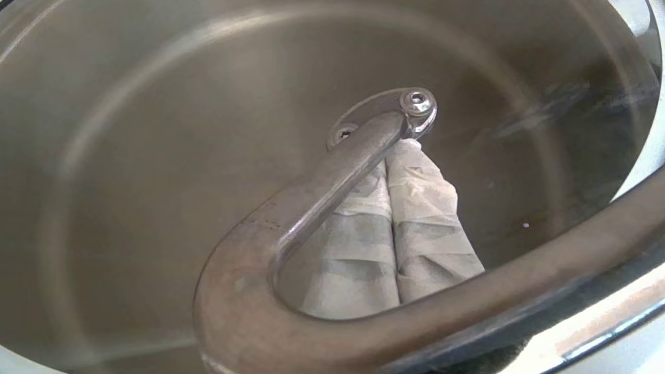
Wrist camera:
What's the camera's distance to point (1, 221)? roughly 23.4 centimeters
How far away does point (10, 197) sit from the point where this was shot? roughly 24.3 centimeters
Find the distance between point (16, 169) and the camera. roughly 25.1 centimeters
